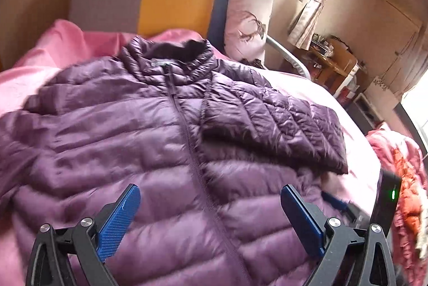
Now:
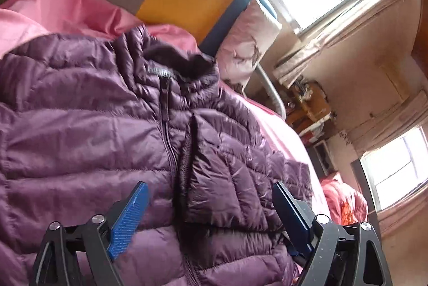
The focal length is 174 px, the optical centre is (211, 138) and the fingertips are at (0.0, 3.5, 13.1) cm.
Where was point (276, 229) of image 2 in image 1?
[304, 157]
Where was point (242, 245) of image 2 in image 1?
[262, 181]
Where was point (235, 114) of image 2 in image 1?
[238, 76]
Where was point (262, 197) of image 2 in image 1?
[282, 125]
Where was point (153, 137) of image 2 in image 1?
[163, 106]
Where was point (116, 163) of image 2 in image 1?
[134, 126]
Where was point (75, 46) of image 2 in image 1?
[90, 66]
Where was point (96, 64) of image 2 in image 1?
[109, 72]
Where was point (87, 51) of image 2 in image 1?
[100, 67]
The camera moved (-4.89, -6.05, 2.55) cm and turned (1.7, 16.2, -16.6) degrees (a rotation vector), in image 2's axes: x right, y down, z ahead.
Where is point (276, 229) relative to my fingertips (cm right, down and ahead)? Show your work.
Match in image 1: (304, 157)
Lens distortion: too large to triangulate
Depth by eye ≈ 22.1 cm
Right of the camera ≈ 9.8 cm
Down from the camera ≈ 13.6 cm
Offset = (right, down, depth) - fingertips = (9.8, 13.6, 22.1) - (0.0, 3.5, 13.1) = (9.8, 10.1, 9.0) cm
Is that point where the fingertips would close? no
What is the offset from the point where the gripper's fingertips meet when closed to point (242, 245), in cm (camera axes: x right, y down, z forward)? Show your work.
Match in image 1: (262, 181)
Lens distortion: too large to triangulate
Depth by eye ≈ 17.1 cm
Right of the camera ≈ 3.6 cm
Down from the camera ≈ 12.3 cm
Offset = (right, down, depth) - fingertips = (3.6, 12.3, 17.1) - (0.0, 3.5, 13.1) = (3.6, 8.8, 4.0) cm
Is that point where the fingertips would close? no
